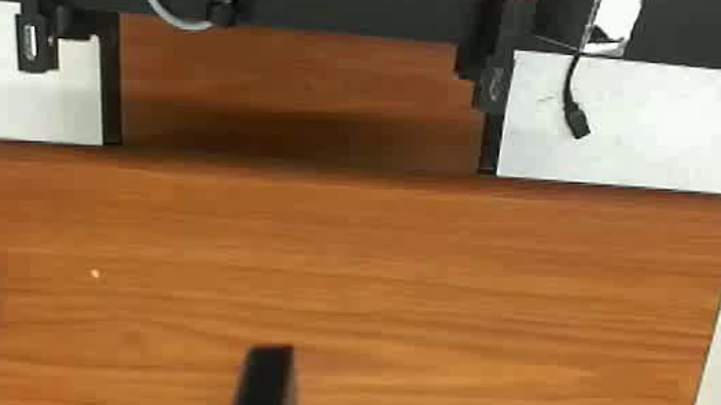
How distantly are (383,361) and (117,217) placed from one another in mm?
193

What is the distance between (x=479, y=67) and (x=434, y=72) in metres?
0.644

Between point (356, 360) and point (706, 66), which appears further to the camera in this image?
point (356, 360)

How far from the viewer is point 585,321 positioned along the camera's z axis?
643 millimetres

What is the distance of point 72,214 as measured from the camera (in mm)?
622

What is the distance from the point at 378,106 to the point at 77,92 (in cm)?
42.5

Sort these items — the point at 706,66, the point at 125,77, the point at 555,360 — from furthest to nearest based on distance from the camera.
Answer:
the point at 125,77 > the point at 555,360 > the point at 706,66

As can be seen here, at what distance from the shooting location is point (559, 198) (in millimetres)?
613

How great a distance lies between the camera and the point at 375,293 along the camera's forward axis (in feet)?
2.097

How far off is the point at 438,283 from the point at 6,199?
0.269m

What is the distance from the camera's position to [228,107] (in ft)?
4.148

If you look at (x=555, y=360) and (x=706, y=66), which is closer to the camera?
(x=706, y=66)

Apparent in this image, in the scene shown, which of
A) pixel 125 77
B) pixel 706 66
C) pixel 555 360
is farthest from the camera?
pixel 125 77

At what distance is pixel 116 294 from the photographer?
0.646 metres

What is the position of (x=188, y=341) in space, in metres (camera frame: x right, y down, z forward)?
(-0.112, 0.091, 0.659)

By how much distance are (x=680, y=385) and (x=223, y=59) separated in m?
0.751

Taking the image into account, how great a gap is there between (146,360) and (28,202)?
5.08 inches

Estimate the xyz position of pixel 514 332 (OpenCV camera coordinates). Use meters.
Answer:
(0.100, 0.085, 0.649)

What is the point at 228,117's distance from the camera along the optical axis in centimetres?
127.0

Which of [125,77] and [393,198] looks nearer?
[393,198]

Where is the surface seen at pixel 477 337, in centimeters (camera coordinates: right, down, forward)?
(7.6, 8.8, 65.0)

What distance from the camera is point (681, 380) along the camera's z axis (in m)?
0.658

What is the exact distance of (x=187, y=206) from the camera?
619mm
